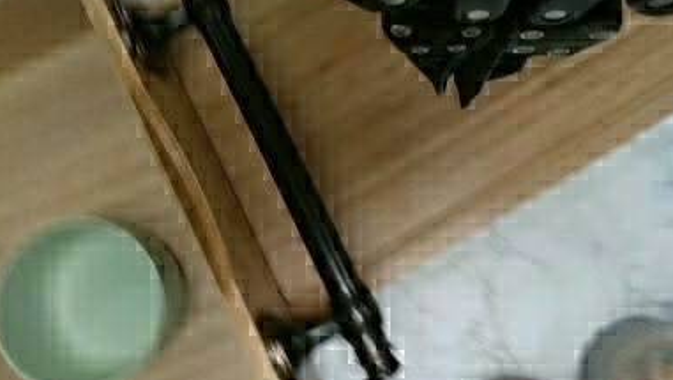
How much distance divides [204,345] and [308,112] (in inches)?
7.38

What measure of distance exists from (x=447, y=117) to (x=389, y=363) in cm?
18.7

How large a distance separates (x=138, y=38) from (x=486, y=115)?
248mm

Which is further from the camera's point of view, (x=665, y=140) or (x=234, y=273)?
(x=665, y=140)

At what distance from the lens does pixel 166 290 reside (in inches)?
13.57

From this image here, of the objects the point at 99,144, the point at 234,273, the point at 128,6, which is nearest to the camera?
the point at 234,273

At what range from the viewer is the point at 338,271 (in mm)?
331

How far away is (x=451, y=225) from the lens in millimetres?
403

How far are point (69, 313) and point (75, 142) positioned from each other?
12.7 centimetres

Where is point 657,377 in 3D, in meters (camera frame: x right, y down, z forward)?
(0.190, 0.111, 0.319)

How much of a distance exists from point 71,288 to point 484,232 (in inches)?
12.02

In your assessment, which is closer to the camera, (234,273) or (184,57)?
(234,273)

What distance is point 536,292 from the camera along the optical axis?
40.7cm

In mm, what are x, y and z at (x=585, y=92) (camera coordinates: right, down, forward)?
(185, -72, 401)

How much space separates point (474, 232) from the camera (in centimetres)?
41.3

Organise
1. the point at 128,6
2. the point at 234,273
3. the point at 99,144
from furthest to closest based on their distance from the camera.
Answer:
the point at 99,144
the point at 128,6
the point at 234,273

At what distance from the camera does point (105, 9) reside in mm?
339

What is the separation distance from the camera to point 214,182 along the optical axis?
0.37m

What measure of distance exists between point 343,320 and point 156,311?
148 millimetres

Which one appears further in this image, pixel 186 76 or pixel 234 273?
pixel 186 76

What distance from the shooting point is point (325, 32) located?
42.4 centimetres

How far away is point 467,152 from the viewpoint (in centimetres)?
40.5

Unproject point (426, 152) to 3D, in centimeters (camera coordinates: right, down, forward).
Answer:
(6.8, -2.8, 40.8)
